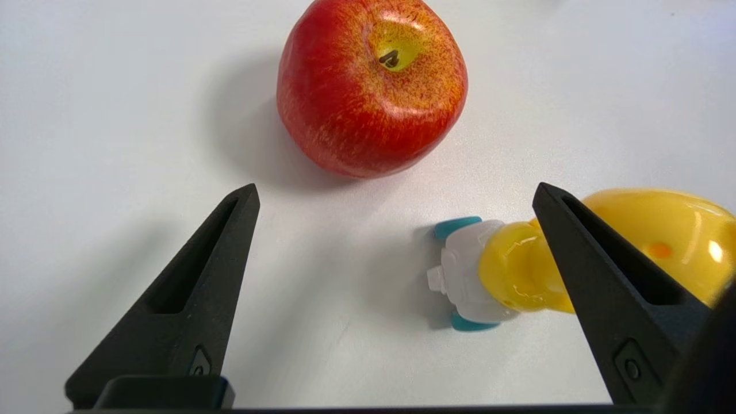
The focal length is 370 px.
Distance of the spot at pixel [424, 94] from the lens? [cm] I'd say 14.5 cm.
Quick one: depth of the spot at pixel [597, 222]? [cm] The depth is 9.8 cm.
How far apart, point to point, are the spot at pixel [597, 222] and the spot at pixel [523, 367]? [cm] Roughly 14.4 cm in a straight line.
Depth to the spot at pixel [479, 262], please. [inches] Roughly 6.6 in.
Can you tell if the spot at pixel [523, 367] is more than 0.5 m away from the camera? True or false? False
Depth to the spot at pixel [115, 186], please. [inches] Looks like 6.5 in.
